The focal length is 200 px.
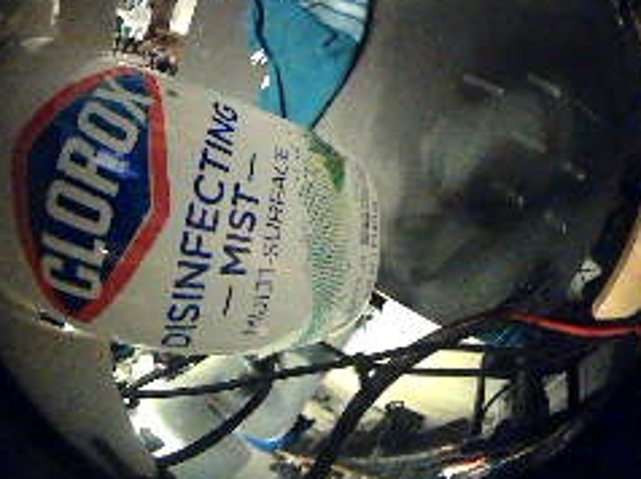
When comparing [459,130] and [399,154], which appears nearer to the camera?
[459,130]

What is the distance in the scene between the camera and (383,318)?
0.493 m

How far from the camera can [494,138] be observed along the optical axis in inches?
6.47

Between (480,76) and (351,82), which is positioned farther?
(351,82)

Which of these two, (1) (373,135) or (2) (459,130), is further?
(1) (373,135)

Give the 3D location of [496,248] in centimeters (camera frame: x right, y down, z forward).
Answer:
(21.6, 3.0, 21.0)

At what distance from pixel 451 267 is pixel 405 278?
66 millimetres

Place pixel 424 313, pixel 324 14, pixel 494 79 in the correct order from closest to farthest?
pixel 494 79
pixel 324 14
pixel 424 313

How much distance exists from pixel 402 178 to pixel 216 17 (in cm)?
64.4

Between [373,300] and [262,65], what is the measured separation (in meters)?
0.536

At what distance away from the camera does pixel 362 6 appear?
145mm

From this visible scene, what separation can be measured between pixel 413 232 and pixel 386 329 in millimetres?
345

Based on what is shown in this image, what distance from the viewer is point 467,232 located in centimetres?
22.4

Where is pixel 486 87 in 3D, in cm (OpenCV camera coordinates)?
(19.5, -15.1, 14.3)

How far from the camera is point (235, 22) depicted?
265 millimetres

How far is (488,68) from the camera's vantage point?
0.424ft

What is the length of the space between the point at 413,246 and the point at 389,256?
0.129ft

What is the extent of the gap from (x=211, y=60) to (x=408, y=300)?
27.07 inches

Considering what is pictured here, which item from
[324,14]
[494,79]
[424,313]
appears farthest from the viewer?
[424,313]

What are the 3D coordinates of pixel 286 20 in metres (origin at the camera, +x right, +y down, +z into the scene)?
(-0.053, -0.317, 0.181)

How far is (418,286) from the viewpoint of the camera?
0.937 ft

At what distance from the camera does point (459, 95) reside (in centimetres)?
16.3

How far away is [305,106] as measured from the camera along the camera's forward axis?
260mm
